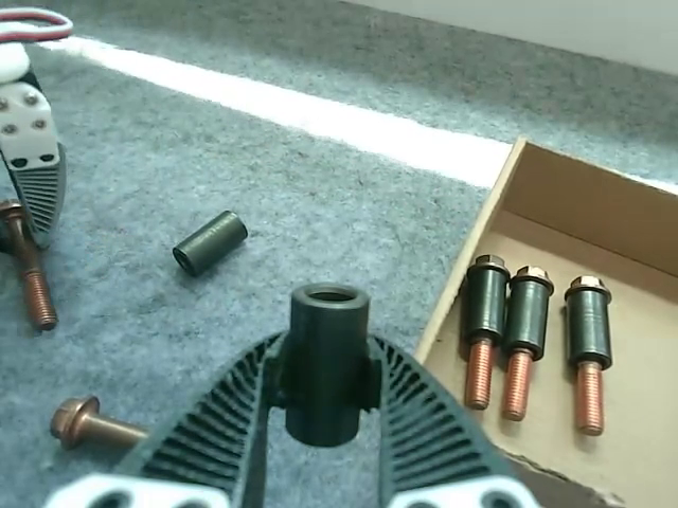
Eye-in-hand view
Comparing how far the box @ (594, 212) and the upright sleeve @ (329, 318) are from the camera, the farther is the box.
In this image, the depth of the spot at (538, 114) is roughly 343mm.
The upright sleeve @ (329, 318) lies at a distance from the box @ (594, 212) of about 202mm.
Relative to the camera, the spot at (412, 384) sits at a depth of 104mm.
